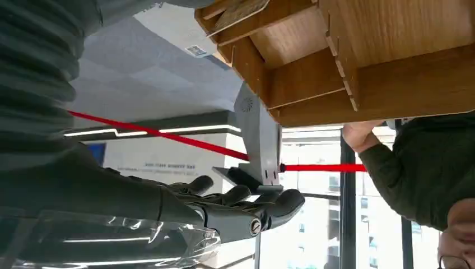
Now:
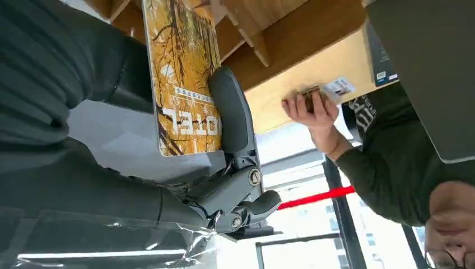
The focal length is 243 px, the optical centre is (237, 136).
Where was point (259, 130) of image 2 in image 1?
hidden
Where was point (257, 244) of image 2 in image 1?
hidden
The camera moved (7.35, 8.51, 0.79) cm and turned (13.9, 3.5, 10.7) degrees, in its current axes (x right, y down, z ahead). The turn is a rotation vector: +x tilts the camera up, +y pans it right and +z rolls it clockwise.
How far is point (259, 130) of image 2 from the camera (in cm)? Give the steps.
Same point in image 1: hidden, so can't triangulate
Depth ≈ 69.8 cm
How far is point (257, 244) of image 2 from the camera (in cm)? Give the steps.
Same point in image 1: hidden, so can't triangulate
Depth ≈ 347.4 cm
